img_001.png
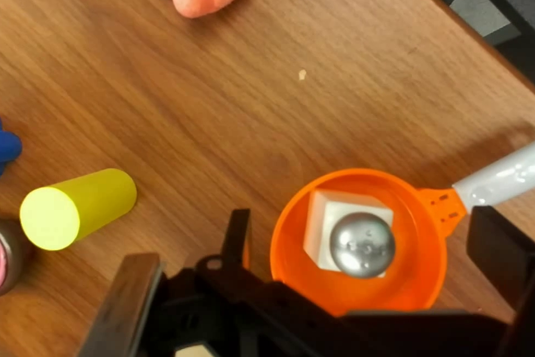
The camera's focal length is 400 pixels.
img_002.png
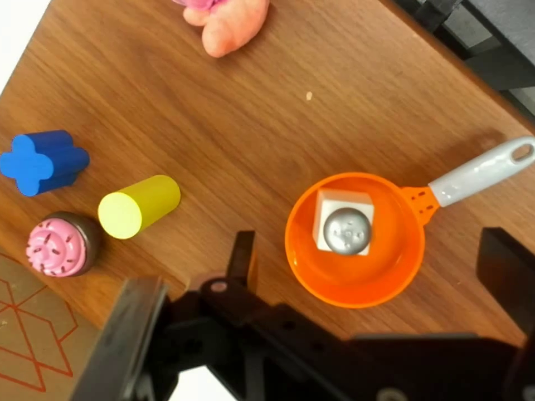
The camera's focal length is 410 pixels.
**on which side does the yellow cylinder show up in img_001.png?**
left

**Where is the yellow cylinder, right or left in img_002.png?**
left

